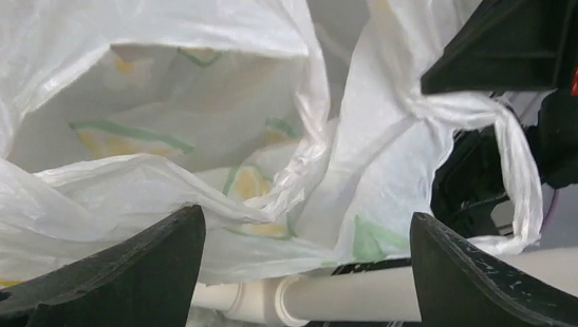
(1) What's the distance between pixel (525, 175) and the white pipe at (375, 292)? Use meters. Format: JSON
Solution: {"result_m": 0.154}
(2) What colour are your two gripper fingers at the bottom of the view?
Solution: Black
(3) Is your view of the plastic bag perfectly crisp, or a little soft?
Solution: It looks a little soft, without much fine detail.
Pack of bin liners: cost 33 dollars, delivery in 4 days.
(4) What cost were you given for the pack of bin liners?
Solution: 33 dollars
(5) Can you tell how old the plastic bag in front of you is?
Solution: No, its age can't be told from the photo.
(6) How far is the white pipe at (375, 292) from where the picture was taken? Use meters. Format: JSON
Solution: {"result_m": 0.231}
